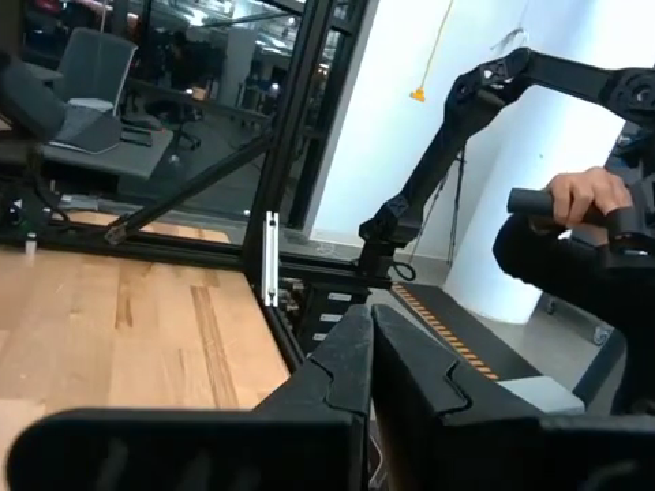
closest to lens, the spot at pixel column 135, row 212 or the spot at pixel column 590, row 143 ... The spot at pixel column 135, row 212
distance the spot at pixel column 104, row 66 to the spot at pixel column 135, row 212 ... 178 cm
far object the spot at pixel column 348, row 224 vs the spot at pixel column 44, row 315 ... The spot at pixel column 348, row 224
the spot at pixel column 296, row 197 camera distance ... 338 cm
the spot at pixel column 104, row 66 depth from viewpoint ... 206 cm
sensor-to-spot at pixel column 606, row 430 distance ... 3 cm
